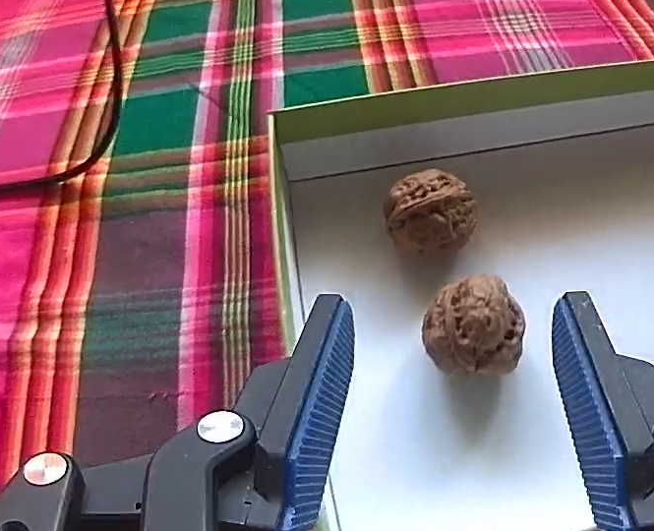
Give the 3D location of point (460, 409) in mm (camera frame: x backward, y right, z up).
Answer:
(-168, 37, -42)

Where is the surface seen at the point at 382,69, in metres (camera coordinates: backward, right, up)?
(-0.253, 0.023, 0.085)

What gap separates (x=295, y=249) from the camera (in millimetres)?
205

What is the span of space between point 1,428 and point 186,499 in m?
0.146

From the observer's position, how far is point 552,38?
257mm

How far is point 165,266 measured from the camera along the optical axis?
0.691 ft

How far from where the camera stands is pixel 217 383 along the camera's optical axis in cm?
18.4

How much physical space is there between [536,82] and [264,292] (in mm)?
119

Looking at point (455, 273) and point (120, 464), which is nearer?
point (120, 464)

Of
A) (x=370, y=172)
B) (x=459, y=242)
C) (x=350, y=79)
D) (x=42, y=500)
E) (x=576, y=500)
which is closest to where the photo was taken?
(x=42, y=500)

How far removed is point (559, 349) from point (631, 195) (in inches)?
4.76

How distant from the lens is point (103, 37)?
0.295 m

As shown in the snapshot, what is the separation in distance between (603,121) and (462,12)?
101mm

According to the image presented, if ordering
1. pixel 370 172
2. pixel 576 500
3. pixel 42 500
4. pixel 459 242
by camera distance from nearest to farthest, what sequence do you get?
pixel 42 500
pixel 576 500
pixel 459 242
pixel 370 172

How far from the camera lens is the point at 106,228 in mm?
222

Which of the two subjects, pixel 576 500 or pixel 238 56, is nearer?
pixel 576 500

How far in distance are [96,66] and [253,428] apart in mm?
251

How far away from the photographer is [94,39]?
0.294 m

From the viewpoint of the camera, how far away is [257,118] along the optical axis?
0.802 feet

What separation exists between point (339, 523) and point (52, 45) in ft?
0.918

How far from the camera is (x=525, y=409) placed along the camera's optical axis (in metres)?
0.165

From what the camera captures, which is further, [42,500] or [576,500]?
[576,500]

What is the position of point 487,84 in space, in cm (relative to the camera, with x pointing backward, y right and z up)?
(-19.5, 5.4, 6.2)
